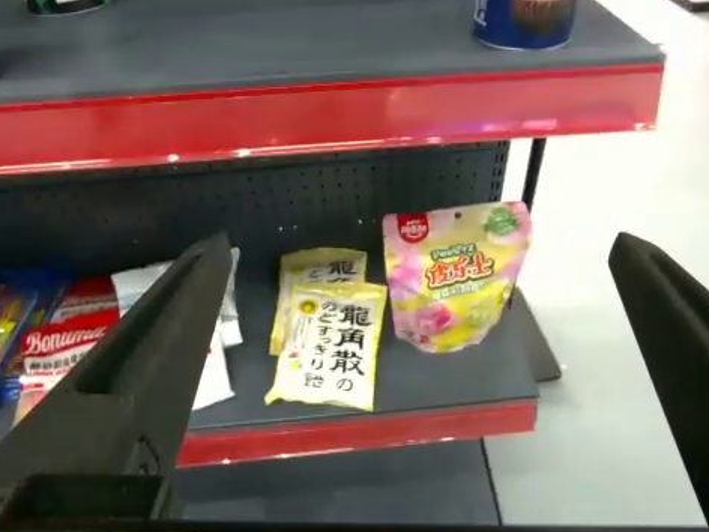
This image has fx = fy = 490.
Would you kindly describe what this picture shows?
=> A robot's black gripper fingers frame a dark store shelf with red edging, which holds several colourful snack and candy packets, with a pale floor to the right.
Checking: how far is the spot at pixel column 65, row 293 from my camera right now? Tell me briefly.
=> Maybe 76.5 cm.
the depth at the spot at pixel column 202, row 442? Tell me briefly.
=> 59.6 cm or so.
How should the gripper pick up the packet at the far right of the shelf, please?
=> Please pinch it gently by its sides so the soft packaging and its contents aren't crushed.
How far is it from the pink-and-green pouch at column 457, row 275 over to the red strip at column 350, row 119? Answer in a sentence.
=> It comes to 31.5 cm.
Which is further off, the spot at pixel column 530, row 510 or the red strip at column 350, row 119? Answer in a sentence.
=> It would be the spot at pixel column 530, row 510.
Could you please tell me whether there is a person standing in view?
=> No, nobody is visible.
